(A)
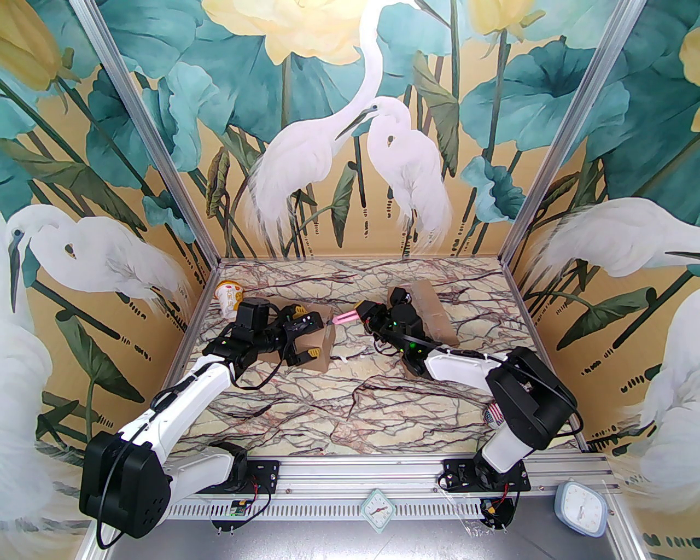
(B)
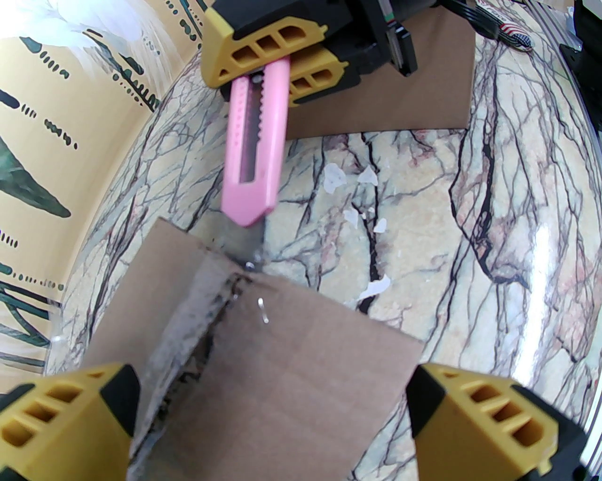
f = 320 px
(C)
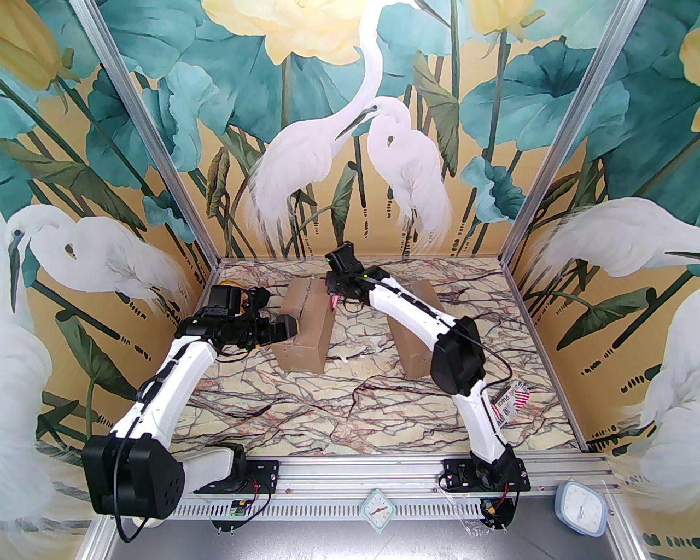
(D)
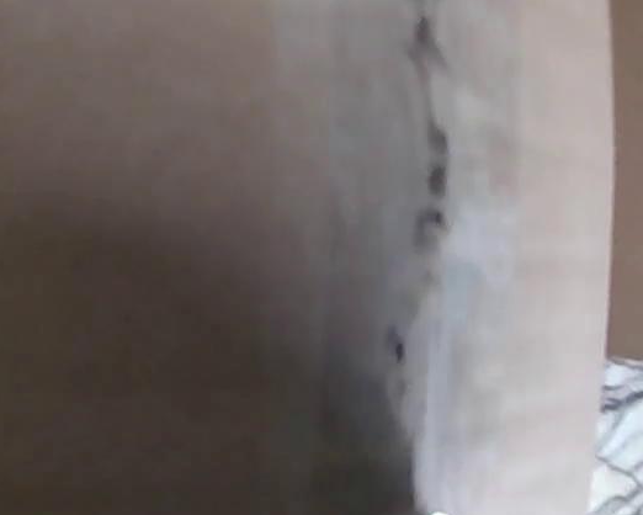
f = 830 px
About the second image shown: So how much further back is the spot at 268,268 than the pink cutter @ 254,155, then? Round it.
17 centimeters

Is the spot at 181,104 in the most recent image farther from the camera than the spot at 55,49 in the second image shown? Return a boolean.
False

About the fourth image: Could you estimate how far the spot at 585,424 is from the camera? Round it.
15 centimeters

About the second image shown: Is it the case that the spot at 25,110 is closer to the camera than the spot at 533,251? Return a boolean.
False

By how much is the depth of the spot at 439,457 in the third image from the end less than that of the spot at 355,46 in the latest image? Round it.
4 centimeters

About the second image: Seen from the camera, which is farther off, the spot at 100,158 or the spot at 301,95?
The spot at 100,158

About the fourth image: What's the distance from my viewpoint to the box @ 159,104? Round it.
9 centimeters

